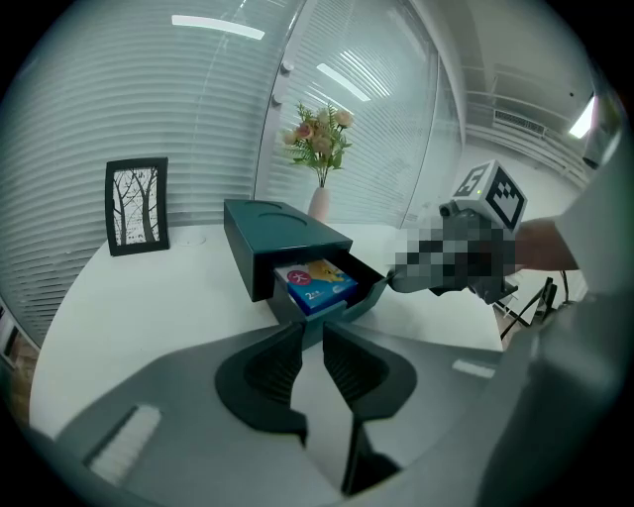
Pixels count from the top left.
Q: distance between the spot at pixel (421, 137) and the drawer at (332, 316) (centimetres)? 123.4
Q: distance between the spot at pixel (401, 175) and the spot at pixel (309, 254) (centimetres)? 91.6
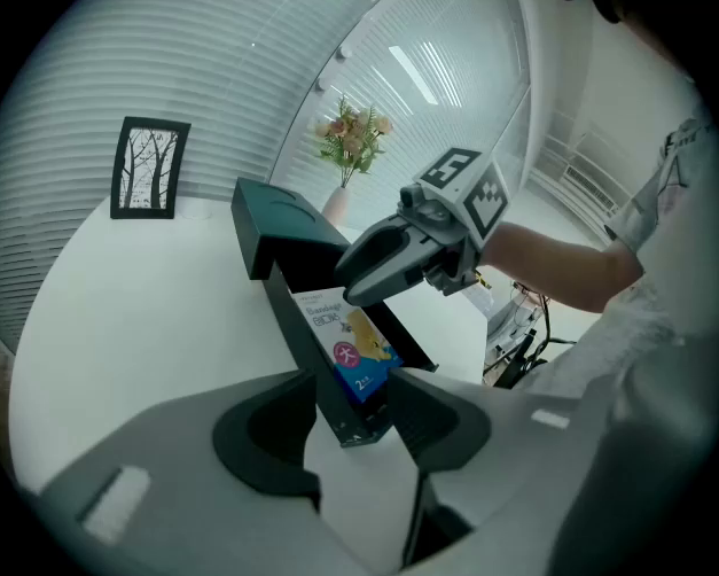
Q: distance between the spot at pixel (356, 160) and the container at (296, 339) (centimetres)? 39.0
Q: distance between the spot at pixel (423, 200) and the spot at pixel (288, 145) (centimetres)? 35.5
